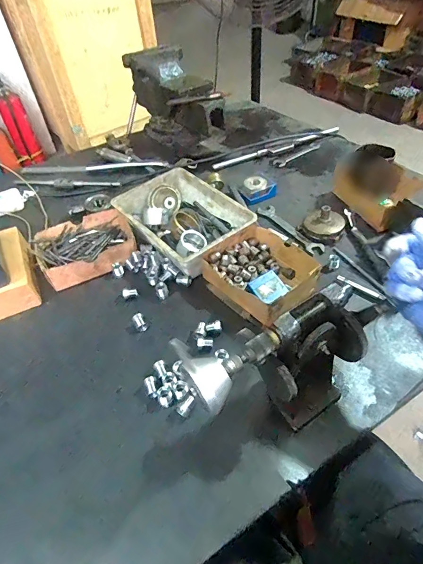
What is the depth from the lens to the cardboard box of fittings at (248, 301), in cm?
61.4
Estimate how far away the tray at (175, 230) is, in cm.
70.3
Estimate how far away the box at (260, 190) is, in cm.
79.7
